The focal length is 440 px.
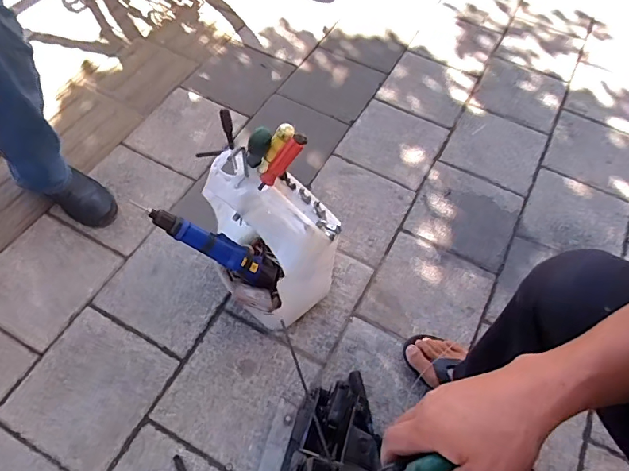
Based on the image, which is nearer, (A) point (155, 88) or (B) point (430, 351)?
(B) point (430, 351)

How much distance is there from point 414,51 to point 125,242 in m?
1.017

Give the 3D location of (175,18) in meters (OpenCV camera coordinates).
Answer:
(-0.435, -0.678, 1.379)

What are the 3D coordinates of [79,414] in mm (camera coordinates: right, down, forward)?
(-438, 332, 831)

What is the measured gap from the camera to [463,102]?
1.279m

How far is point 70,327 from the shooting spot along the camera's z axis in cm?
91.3

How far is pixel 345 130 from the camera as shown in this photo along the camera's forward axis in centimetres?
119.5

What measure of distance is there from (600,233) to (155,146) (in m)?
1.142

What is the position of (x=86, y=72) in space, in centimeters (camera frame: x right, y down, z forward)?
(-64.8, -46.2, 125.8)

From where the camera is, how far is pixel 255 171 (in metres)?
0.720

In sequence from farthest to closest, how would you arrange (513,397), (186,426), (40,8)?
(40,8) > (186,426) > (513,397)

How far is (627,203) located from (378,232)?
0.657m

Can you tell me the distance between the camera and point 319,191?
1.099m

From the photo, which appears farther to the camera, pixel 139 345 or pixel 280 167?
pixel 139 345

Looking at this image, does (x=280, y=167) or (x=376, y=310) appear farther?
(x=376, y=310)

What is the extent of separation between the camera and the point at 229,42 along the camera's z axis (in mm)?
1345

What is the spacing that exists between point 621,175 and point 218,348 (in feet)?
3.650

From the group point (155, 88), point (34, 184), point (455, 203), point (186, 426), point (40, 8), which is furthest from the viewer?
point (40, 8)

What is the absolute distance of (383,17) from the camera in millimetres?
1433

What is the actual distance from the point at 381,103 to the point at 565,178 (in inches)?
20.98

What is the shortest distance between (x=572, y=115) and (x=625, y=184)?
25.4 centimetres

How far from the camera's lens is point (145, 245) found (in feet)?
3.333

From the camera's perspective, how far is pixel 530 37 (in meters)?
1.438
